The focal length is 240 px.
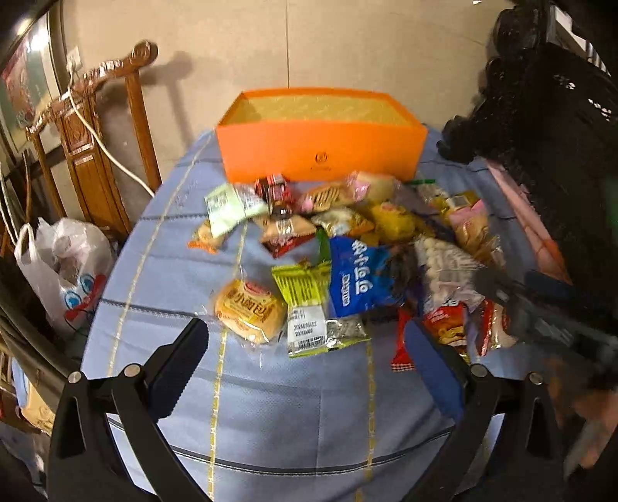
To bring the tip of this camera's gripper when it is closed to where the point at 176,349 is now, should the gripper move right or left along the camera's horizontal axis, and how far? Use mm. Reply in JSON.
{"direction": "left", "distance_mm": 50}

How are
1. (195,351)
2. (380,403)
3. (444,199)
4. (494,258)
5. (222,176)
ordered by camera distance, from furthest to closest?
(222,176) → (444,199) → (494,258) → (380,403) → (195,351)

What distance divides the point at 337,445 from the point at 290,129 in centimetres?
38.6

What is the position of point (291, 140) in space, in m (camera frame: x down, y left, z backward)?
(-0.167, 0.019, -0.321)

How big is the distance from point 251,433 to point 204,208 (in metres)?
0.325

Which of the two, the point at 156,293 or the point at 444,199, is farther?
the point at 444,199

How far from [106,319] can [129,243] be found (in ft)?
0.443

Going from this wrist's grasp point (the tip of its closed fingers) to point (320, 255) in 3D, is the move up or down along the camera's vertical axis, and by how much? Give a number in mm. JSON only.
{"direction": "up", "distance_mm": 33}

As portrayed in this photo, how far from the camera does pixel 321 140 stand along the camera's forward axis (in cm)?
32.3

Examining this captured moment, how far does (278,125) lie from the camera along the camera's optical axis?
29.8 cm

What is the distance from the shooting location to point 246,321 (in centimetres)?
20.9

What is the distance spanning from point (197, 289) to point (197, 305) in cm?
2.2

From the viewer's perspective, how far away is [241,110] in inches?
16.06

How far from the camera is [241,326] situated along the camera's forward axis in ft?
0.694

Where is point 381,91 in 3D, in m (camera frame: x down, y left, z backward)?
(-0.376, -0.178, -0.434)

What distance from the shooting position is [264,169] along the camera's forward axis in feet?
1.189

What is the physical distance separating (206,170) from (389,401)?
18.85 inches

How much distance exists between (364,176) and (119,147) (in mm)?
762

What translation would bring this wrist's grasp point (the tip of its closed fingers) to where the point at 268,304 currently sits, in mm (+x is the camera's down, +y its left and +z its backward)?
(13, 34, -93)

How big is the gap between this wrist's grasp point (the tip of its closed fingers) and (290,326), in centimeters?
7.8

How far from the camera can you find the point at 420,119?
476 mm

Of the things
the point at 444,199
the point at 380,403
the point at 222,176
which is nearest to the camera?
the point at 380,403

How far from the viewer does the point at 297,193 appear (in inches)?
14.66

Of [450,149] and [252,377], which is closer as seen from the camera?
[252,377]

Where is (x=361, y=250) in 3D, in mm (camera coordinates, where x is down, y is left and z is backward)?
(-5, -57, -232)

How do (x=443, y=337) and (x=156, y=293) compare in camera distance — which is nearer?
(x=443, y=337)

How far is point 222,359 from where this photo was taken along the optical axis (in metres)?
0.222
